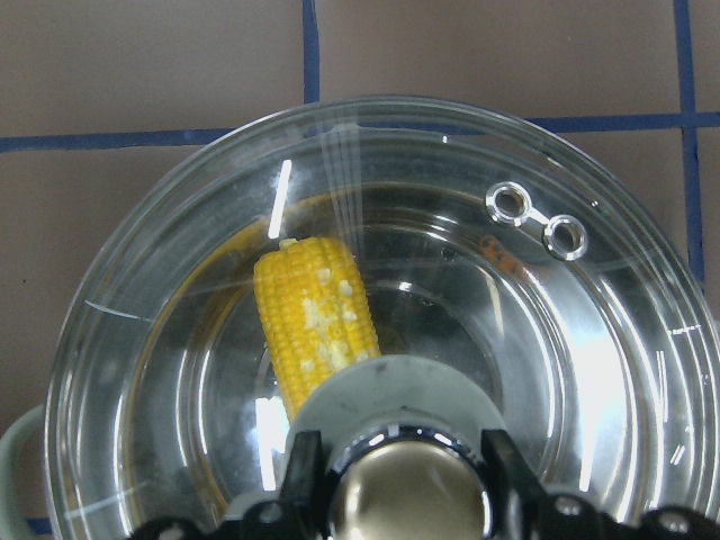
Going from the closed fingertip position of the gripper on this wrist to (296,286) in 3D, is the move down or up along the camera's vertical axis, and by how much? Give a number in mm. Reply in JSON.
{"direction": "up", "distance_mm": 51}

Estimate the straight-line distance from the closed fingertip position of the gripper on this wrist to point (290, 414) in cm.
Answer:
8.9

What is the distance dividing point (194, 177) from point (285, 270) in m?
0.061

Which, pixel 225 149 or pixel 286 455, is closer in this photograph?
pixel 286 455

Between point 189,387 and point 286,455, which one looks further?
point 189,387

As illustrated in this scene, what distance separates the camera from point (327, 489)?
13.2 centimetres

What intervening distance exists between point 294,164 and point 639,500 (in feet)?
0.608

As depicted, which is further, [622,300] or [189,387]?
[189,387]

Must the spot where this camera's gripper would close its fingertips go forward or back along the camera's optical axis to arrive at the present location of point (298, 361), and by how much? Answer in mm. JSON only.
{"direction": "forward", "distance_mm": 70}

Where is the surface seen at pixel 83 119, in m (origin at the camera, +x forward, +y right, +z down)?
(0.327, -0.175, -0.094)

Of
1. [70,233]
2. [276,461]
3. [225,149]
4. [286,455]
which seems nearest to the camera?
[286,455]

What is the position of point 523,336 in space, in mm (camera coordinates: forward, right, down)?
(255, 79, 33)

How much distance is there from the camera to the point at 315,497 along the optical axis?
130mm

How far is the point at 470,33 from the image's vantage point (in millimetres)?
333

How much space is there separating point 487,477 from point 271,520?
5.5 cm

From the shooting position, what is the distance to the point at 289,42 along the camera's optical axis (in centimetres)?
33.1

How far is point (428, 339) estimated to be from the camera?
0.276 m

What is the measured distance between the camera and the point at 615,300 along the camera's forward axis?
0.199 metres

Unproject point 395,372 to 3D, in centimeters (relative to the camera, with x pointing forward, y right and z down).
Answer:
(15.2, 1.0, 3.0)

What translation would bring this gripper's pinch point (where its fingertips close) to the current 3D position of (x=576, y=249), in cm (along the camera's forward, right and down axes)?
(4.0, 7.0, -6.6)

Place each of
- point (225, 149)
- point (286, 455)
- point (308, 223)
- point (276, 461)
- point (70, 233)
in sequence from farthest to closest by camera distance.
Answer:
point (70, 233) > point (276, 461) > point (308, 223) > point (225, 149) > point (286, 455)

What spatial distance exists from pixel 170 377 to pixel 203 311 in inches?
1.17

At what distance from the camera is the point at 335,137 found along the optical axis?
7.70 inches

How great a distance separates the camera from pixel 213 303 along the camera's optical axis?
222 mm

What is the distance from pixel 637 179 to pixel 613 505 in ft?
0.684

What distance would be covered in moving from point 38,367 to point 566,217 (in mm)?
314

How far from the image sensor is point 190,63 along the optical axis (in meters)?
0.330
